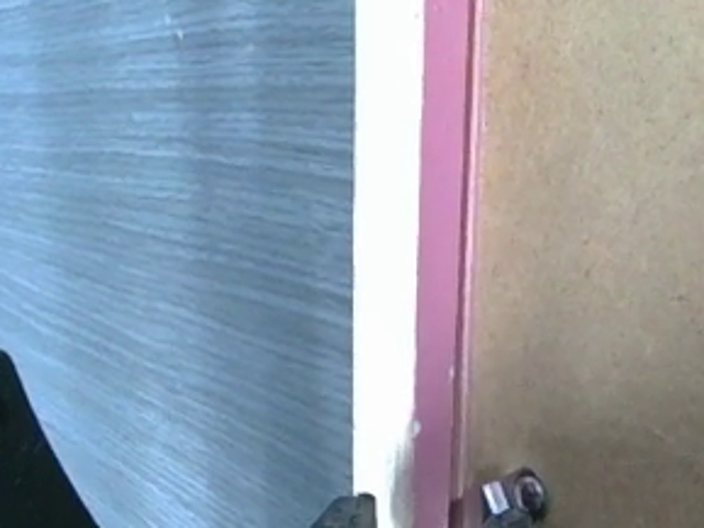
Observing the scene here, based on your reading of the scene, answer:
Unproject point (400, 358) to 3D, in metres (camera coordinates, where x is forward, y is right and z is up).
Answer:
(0.160, 0.008, -0.015)

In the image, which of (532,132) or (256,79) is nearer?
(532,132)

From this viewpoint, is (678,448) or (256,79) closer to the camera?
(678,448)

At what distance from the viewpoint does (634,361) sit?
0.130m

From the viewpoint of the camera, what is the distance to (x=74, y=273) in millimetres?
317

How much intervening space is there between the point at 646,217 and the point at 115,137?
18.0 cm

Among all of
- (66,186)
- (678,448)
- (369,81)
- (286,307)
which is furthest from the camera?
(66,186)

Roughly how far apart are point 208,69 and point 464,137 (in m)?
0.092

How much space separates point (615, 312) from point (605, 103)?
26 millimetres

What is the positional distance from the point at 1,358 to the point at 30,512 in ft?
0.079

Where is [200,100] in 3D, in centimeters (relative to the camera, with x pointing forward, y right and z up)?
(23.5, -3.1, 3.4)

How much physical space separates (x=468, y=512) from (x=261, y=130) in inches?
3.59

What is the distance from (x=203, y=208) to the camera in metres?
0.239

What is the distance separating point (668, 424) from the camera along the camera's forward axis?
0.126m

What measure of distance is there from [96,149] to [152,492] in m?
0.092

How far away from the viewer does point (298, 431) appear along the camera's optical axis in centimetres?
21.4

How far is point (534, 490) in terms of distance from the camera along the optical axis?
0.146 m

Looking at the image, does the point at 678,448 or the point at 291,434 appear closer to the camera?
the point at 678,448

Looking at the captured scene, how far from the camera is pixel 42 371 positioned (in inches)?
13.90

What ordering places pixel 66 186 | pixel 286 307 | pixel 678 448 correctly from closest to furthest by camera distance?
1. pixel 678 448
2. pixel 286 307
3. pixel 66 186

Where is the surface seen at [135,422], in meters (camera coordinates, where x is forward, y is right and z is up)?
(0.291, -0.059, -0.044)

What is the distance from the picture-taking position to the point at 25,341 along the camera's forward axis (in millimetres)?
367

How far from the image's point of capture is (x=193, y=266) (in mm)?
248
